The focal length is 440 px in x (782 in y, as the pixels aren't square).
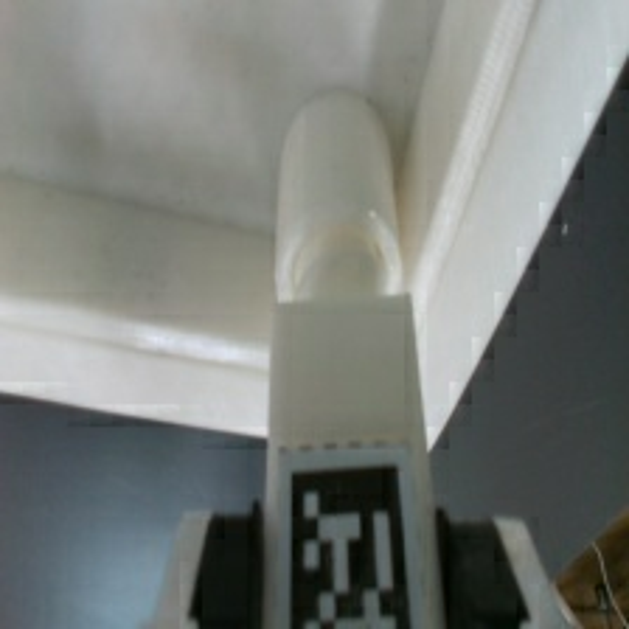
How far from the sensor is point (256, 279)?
0.135 m

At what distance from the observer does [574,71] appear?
0.290ft

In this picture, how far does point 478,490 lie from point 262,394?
0.145 metres

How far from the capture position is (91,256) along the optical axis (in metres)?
0.124

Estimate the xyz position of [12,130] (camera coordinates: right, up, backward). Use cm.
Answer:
(-8.5, 2.8, -12.3)

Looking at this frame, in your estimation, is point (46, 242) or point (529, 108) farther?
point (46, 242)

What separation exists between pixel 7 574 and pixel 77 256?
21.9 cm

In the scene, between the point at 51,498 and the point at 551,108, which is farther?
the point at 51,498

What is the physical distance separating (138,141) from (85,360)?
38mm

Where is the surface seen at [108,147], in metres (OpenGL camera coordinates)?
(-0.060, 0.026, -0.127)

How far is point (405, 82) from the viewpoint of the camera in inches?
4.69

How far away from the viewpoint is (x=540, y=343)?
0.179 meters

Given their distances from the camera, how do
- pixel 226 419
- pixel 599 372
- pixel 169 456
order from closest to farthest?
pixel 226 419 → pixel 599 372 → pixel 169 456

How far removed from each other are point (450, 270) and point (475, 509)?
156 mm

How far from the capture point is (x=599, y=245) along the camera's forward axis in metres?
0.155

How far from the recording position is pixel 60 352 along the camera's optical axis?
0.126 meters

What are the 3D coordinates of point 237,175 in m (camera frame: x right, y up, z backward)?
(-0.024, 0.022, -0.132)

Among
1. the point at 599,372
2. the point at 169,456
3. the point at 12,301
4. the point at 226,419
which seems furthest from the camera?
the point at 169,456

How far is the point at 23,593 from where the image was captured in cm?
28.7

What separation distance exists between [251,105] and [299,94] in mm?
13

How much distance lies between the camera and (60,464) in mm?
213

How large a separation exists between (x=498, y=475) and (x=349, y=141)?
0.158 meters

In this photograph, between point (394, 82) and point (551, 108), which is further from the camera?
point (394, 82)
